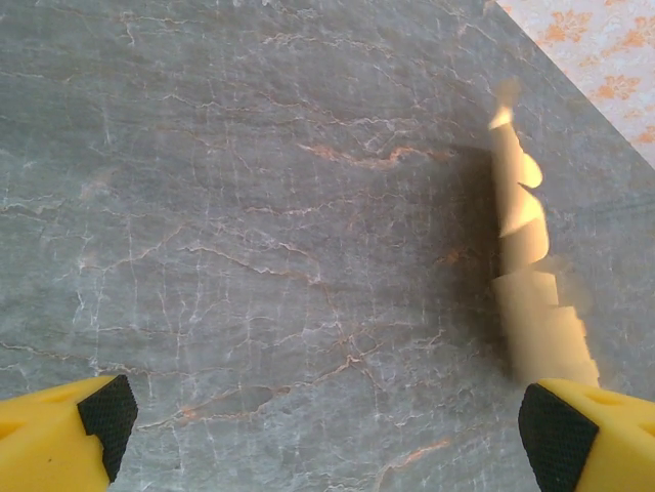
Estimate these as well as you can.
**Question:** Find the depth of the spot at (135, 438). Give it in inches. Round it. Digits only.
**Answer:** 9

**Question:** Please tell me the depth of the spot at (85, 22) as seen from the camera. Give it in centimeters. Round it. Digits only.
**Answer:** 24

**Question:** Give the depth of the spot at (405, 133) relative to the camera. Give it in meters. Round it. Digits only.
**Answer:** 0.38

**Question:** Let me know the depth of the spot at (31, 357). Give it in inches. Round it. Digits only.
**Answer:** 8

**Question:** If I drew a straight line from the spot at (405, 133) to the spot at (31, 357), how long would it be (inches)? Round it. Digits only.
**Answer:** 13

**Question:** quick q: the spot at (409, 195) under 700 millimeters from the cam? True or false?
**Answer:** True.

